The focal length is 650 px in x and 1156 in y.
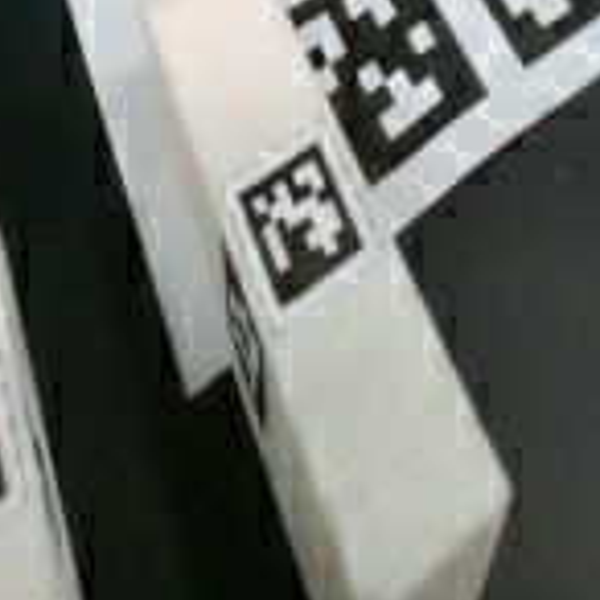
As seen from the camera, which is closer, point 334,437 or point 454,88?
point 334,437

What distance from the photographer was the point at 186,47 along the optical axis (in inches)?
6.12

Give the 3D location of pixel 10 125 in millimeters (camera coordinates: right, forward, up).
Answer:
(-83, 188, 28)

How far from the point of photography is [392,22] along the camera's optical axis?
0.204 meters

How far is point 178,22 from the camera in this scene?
158 millimetres

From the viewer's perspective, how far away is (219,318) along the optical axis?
0.164 m

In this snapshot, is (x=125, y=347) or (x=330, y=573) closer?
(x=330, y=573)

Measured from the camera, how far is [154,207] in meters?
0.177

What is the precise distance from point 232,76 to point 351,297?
0.148 ft

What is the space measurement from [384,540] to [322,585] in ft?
0.064

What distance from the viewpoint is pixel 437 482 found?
0.114m

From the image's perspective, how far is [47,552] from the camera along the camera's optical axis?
4.34 inches

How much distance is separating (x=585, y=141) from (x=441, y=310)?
5.6cm

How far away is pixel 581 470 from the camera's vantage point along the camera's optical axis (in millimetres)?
150

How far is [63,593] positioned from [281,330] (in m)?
0.047

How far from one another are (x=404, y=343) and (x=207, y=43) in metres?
0.065

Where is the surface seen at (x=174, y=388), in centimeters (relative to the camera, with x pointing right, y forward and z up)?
(-3.0, 15.7, -1.2)

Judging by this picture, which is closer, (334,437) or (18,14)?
(334,437)

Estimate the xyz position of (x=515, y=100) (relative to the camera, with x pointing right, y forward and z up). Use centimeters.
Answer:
(6.3, 19.2, 3.3)

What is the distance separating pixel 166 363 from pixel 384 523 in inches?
2.70

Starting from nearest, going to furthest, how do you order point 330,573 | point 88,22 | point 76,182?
1. point 330,573
2. point 76,182
3. point 88,22

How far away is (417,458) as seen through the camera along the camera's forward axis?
0.116m

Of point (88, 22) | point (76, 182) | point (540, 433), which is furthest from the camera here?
point (88, 22)
